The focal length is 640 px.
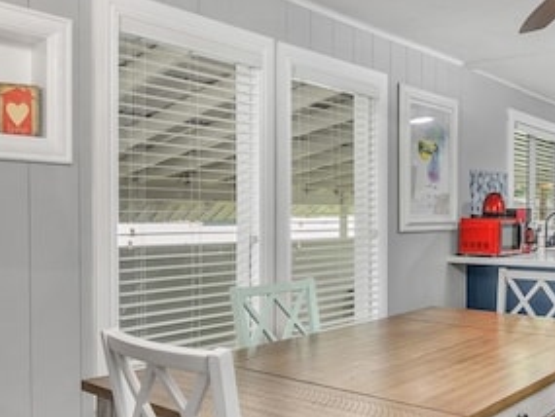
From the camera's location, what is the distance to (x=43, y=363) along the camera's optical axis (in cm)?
237

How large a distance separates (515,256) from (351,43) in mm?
1880

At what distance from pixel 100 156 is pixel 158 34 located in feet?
1.88

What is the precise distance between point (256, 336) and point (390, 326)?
1.80 feet

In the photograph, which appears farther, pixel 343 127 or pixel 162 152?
pixel 343 127

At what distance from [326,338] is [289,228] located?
3.05 ft

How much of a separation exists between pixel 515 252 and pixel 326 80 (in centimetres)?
197

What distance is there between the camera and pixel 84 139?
2.48 meters

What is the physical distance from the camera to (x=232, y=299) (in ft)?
8.05

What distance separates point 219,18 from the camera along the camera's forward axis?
9.59 ft

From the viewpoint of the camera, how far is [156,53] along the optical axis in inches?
108

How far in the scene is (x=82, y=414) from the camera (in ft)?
8.05

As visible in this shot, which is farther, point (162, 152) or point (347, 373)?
point (162, 152)

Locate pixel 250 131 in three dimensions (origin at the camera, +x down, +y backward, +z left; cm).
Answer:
(-36, -309, 11)

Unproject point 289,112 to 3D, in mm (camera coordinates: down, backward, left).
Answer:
(-473, -3211, -70)

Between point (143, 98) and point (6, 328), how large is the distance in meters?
1.00

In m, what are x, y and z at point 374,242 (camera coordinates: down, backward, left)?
(0.20, -3.74, -0.58)

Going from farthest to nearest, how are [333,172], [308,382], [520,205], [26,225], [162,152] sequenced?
[520,205], [333,172], [162,152], [26,225], [308,382]

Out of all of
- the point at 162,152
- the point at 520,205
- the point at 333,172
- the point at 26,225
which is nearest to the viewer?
the point at 26,225

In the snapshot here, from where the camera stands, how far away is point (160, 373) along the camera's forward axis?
4.38ft

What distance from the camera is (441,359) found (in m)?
1.95

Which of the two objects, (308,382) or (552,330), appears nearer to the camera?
(308,382)

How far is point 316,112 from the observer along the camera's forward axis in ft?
11.3
